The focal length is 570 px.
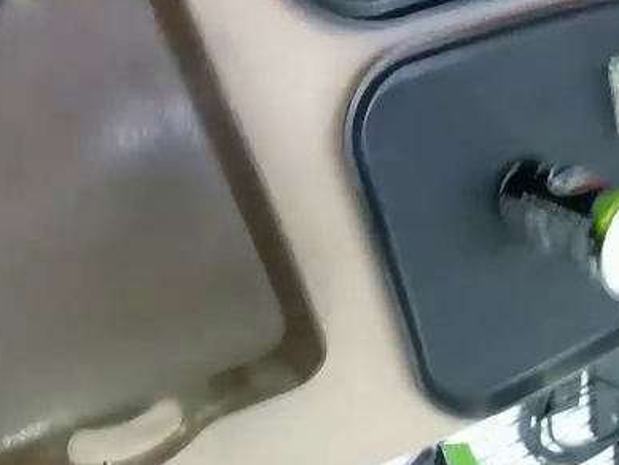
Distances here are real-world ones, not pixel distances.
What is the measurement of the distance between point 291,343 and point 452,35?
214mm

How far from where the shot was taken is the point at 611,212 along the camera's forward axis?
0.841 feet

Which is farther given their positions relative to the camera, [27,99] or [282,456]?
[282,456]

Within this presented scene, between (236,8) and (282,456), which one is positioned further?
(282,456)

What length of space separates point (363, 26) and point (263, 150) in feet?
0.304

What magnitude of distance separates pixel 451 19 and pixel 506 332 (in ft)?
0.708

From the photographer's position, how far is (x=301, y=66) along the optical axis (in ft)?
1.050

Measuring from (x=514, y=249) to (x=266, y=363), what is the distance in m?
0.184

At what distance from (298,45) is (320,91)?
2.9 cm

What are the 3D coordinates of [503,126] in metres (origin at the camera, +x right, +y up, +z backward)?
(0.124, 0.070, -0.352)

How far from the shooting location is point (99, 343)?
0.332 meters

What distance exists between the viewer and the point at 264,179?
1.086 ft

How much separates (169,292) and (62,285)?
0.065m

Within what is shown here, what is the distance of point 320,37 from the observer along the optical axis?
318 mm

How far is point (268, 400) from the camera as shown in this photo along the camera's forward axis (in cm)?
34.5

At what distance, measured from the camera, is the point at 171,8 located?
11.43 inches

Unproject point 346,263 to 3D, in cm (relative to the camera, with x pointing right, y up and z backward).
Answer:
(2.3, -1.9, -35.5)

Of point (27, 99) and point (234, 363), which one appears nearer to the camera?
point (27, 99)

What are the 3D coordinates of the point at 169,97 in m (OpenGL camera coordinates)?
(-0.075, 0.076, -0.306)

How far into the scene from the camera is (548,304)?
1.303 feet

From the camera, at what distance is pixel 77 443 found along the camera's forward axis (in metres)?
0.342
